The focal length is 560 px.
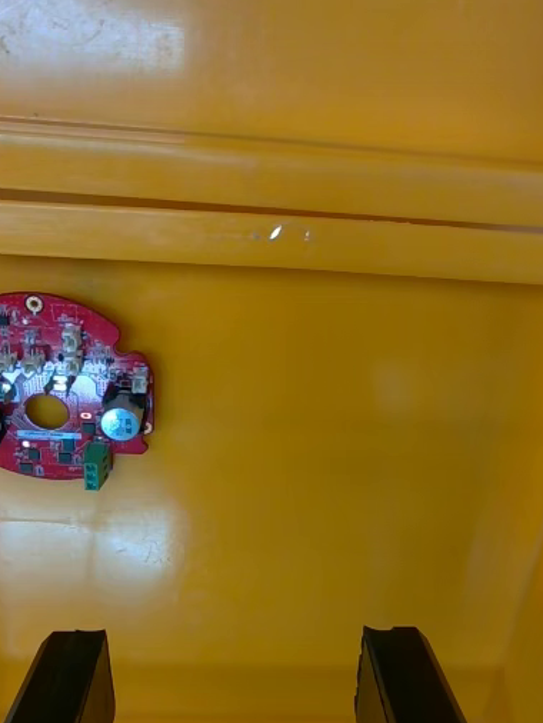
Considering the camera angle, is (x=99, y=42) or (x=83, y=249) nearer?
(x=83, y=249)

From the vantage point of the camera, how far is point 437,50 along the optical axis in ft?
0.69

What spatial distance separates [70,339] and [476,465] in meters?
0.19

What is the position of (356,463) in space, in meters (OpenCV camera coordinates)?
(0.039, 0.048, 0.263)

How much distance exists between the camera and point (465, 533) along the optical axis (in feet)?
0.93

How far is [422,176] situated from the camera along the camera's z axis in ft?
0.53

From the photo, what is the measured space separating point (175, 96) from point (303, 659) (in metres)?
0.28

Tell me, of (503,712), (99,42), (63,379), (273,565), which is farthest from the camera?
(503,712)

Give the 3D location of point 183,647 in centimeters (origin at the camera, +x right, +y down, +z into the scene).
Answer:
(-4.7, 15.5, 29.4)

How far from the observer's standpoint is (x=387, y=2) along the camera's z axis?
0.20 meters

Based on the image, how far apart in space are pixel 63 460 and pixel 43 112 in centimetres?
14.3

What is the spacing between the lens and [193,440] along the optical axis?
252 mm

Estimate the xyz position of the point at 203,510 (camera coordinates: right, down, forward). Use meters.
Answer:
(-0.033, 0.072, 0.265)

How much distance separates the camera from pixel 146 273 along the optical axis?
8.82 inches

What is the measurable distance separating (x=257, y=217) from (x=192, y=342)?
0.09m

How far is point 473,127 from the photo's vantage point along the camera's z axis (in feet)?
0.72

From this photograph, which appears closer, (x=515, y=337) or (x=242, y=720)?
(x=515, y=337)

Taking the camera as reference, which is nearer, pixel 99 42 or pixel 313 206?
pixel 313 206

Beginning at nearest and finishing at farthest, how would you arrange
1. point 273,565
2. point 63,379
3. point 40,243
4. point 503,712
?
1. point 40,243
2. point 63,379
3. point 273,565
4. point 503,712

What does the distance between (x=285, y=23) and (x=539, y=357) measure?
171mm

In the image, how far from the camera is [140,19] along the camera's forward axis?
7.74 inches

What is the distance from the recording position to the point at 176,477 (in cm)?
25.8

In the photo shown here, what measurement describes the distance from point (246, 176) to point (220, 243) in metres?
0.02
